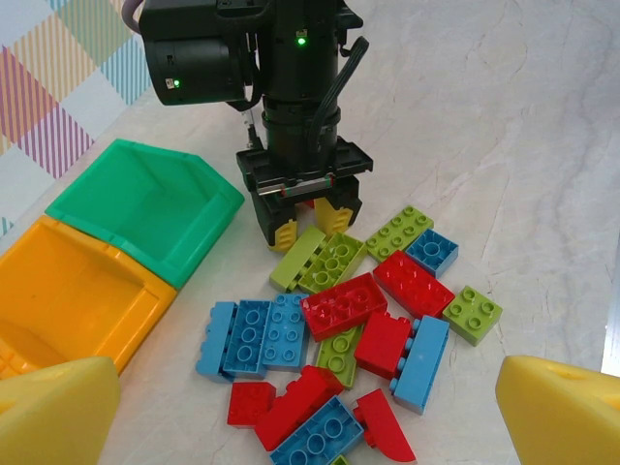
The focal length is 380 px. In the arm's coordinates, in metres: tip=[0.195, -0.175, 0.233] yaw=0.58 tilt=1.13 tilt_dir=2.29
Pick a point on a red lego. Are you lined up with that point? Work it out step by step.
Red lego: at (345, 305)
Where the gripper would land, going straight down: below the picture
Gap right in the picture: about -0.021 m
Gap up in the picture: about 0.114 m
Picture right, in the arm's axes = (cos(yaw), sin(yaw)) = (cos(0.58), sin(0.58)) = (0.836, 0.548)
Picture up, in the arm's axes = (-sin(yaw), cos(yaw)) = (-0.548, 0.836)
Move = gap right * picture right + gap up * picture up = -0.021 * (0.836, 0.548) + 0.114 * (-0.548, 0.836) = (-0.080, 0.084) m
Target = tip + move = (0.195, -0.175) + (-0.080, 0.084) = (0.115, -0.091) m
Length of the move = sqrt((-0.080)^2 + 0.084^2) = 0.116 m
Lined up (within 0.02 m)? 0.116 >= 0.02, so no
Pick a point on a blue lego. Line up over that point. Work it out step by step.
Blue lego: at (410, 387)
Where the gripper would land, going straight down: below the picture
Gap right in the picture: about 0.020 m
Gap up in the picture: about 0.045 m
Picture right, in the arm's axes = (cos(yaw), sin(yaw)) = (cos(0.58), sin(0.58)) = (0.836, 0.548)
Picture up, in the arm's axes = (-sin(yaw), cos(yaw)) = (-0.548, 0.836)
Move = gap right * picture right + gap up * picture up = 0.020 * (0.836, 0.548) + 0.045 * (-0.548, 0.836) = (-0.008, 0.049) m
Target = tip + move = (0.195, -0.175) + (-0.008, 0.049) = (0.187, -0.126) m
Length of the move = sqrt((-0.008)^2 + 0.049^2) = 0.050 m
Lined up before moving (within 0.02 m)? 0.050 >= 0.02, so no
